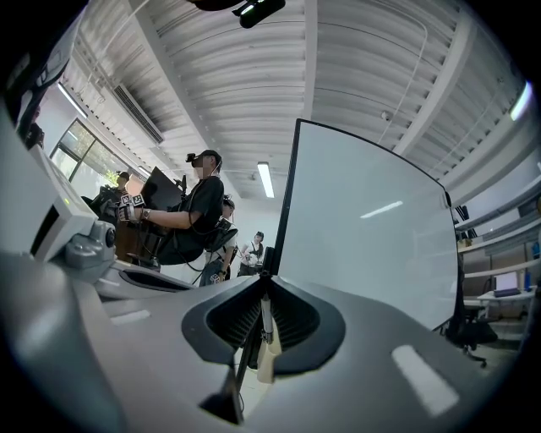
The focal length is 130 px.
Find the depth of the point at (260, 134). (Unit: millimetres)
1899 millimetres or so.

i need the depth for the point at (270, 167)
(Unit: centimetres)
I'd say 262.8 centimetres.

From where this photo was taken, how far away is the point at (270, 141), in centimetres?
201.5 centimetres or so.

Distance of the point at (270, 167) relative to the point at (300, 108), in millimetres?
That's roughly 1356 millimetres.

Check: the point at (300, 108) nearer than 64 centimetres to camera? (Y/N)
N.

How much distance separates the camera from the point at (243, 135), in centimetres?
Estimated at 197.3 centimetres.

